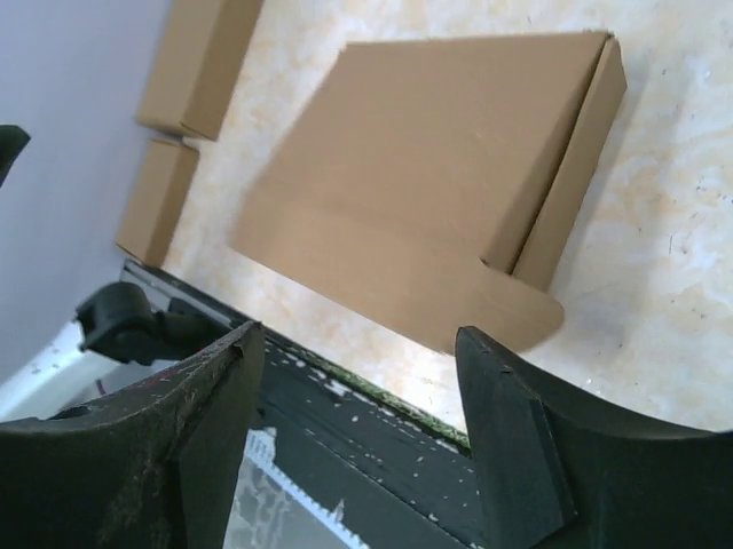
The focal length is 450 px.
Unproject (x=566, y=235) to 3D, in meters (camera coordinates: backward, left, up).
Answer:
(-0.331, -0.148, 0.032)

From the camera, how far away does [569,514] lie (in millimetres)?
69

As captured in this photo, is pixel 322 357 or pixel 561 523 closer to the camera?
pixel 561 523

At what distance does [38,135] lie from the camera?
68.7 centimetres

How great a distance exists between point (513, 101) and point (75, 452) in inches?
13.10

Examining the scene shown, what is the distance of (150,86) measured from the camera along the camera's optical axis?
753mm

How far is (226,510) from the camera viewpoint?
11.3cm

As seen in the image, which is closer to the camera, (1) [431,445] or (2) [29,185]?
(1) [431,445]

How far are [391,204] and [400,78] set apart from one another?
139mm

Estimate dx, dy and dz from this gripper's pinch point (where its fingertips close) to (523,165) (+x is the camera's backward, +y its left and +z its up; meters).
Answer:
(-0.134, -0.103, 0.092)

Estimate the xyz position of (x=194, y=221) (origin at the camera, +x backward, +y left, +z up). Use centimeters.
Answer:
(-69.4, 26.7, 8.8)

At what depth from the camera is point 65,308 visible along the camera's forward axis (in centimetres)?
77.3

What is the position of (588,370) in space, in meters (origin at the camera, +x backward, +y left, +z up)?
(-0.314, -0.156, -0.065)

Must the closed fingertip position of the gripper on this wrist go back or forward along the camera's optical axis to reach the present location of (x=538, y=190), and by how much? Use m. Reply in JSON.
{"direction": "forward", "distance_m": 0.135}

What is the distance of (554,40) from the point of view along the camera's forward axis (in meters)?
0.308

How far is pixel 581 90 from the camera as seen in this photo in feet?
0.956

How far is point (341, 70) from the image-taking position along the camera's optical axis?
43.2 centimetres

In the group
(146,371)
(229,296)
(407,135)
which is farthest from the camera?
(146,371)

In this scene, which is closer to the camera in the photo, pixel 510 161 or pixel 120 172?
pixel 510 161

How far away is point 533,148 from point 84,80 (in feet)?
2.430

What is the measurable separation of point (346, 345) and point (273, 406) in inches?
4.70

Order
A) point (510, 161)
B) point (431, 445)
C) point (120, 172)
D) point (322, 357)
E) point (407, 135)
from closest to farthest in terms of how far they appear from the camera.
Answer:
1. point (510, 161)
2. point (407, 135)
3. point (431, 445)
4. point (322, 357)
5. point (120, 172)

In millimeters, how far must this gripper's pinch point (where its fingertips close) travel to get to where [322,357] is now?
334

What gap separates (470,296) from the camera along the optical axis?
0.821ft

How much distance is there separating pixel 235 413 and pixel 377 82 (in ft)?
1.155

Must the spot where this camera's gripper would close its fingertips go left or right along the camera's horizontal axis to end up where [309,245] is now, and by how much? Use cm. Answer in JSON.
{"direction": "left", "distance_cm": 3.9}

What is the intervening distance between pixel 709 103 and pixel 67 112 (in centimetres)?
82.9
